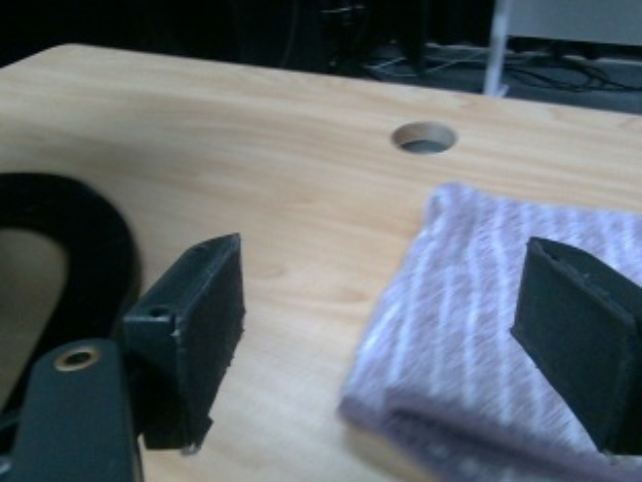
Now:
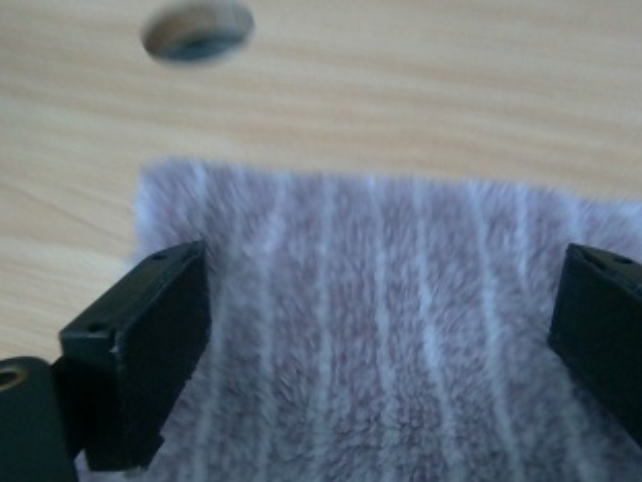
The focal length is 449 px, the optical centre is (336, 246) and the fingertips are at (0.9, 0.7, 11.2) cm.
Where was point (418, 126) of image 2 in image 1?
[563, 194]
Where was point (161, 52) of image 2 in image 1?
[402, 147]
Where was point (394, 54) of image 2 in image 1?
[545, 158]
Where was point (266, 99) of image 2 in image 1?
[469, 174]
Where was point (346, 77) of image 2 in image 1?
[516, 167]
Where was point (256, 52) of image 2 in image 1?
[460, 151]
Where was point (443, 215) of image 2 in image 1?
[583, 220]
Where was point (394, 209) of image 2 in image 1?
[557, 217]
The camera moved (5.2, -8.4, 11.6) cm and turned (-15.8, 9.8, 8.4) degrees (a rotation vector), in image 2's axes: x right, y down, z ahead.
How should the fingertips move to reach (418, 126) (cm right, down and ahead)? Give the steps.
In image 1: (563, 194)
Lens distortion: small
With the camera's turn undone = (563, 194) rotated by (15.8, -9.8, -8.4) degrees = (468, 41)
Parallax in y = 41 − 126 = -85 px
Pixels from centre = 41 − 246 = -205 px
Depth = (focal length × move down − pixels from centre × move ahead) / parallax = (449 × (-8.4) − (-205) × 11.6) / (-85) = (-3771.6 − (-2378)) / (-85) = -1393.6 / (-85) = 16.4 cm
Right of the camera = (x − centre x) × depth / focal length = (418 − 336) × 16.4 / 449 = 3.0 cm
Down from the camera = (y − centre y) × depth / focal length = (126 − 246) × 16.4 / 449 = -4.4 cm
Offset = (right, down, depth) − fingertips = (3.0, -4.4, 16.4) − (0.9, 0.7, 11.2) = (2.1, -5.1, 5.2) cm
If I closed now, would that point be between the fingertips? no
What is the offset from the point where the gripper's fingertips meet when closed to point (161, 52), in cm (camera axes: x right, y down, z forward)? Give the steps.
In image 1: (402, 147)
Lens distortion: small
With the camera's turn undone = (402, 147) rotated by (15.8, -9.8, -8.4) degrees = (301, 3)
Parallax in x = 301 − 161 = 140 px
Pixels from centre = 301 − 336 = -35 px
Depth = (focal length × move right − pixels from centre × move ahead) / parallax = (449 × 5.2 − (-35) × 11.6) / 140 = (2334.8 − (-406)) / 140 = 2740.8 / 140 = 19.6 cm
Right of the camera = (x − centre x) × depth / focal length = (161 − 336) × 19.6 / 449 = -7.6 cm
Down from the camera = (y − centre y) × depth / focal length = (52 − 246) × 19.6 / 449 = -8.5 cm
Offset = (right, down, depth) − fingertips = (-7.6, -8.5, 19.6) − (0.9, 0.7, 11.2) = (-8.5, -9.2, 8.4) cm
If I closed now, would that point be between the fingertips? no
